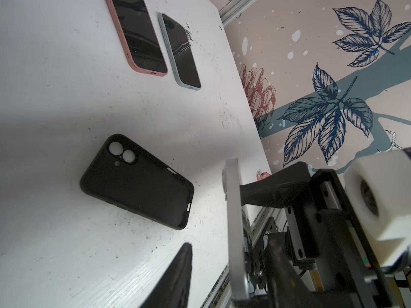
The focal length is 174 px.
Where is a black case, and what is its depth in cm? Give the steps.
Pixel: (137, 181)
Edge pixels: (93, 160), (191, 200)
Span in pixels = √((191 - 93)² + (200 - 160)²) = 106 px
Real span ≈ 14.9 cm
Distance = focal length × real span / span in pixels = 174 × 14.9 / 106 = 24.5 cm
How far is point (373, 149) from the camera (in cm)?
56.7
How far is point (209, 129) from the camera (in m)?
0.409
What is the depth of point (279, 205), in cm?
19.5
